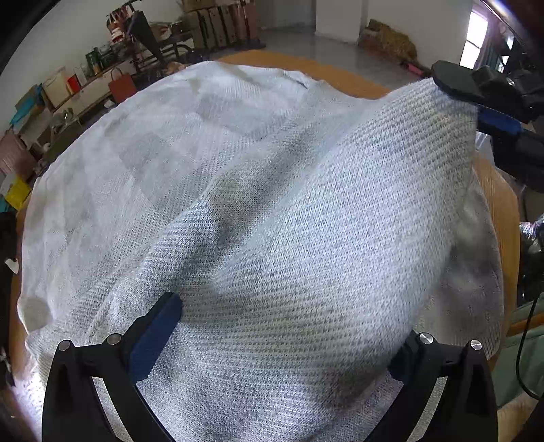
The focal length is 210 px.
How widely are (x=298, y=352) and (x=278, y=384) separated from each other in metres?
0.020

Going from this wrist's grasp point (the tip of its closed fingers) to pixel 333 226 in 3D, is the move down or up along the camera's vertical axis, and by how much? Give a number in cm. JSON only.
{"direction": "up", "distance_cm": 3.7}

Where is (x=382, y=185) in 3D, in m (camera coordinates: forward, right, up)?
(0.074, 0.045, 0.019)

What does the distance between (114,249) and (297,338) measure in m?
0.159

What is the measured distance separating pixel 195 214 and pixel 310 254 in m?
0.070

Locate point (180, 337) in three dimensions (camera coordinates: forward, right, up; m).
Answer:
(0.103, -0.053, -0.062)

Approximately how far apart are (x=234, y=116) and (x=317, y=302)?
0.706ft

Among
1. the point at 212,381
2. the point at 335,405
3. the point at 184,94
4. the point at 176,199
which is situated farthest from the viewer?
the point at 184,94

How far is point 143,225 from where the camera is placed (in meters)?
0.150

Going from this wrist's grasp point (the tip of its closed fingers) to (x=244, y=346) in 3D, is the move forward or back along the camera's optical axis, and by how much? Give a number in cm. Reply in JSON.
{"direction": "back", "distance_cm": 3.8}

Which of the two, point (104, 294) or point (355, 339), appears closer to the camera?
point (355, 339)

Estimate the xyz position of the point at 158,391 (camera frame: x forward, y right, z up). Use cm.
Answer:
(8.7, -6.9, -9.9)

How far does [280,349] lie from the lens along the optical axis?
0.277ft

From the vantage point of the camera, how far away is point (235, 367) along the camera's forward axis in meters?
0.090

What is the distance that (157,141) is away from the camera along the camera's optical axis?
0.204 meters

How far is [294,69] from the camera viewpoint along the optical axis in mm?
293

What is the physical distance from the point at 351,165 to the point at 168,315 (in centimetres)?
11.5

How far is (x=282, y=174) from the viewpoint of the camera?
5.62 inches

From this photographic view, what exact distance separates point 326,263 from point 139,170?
0.202 metres

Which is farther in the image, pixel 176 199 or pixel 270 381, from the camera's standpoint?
pixel 176 199

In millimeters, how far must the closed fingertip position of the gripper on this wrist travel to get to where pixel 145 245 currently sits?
100

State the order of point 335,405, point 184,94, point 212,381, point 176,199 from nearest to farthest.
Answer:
point 335,405 < point 212,381 < point 176,199 < point 184,94

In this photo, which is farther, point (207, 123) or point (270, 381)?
point (207, 123)

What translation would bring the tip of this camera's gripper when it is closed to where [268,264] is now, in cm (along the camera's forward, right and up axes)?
(-3.1, -0.1, 1.9)

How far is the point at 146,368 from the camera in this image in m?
0.063

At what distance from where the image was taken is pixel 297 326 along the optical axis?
0.085 m

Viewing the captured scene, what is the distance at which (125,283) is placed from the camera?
114 mm
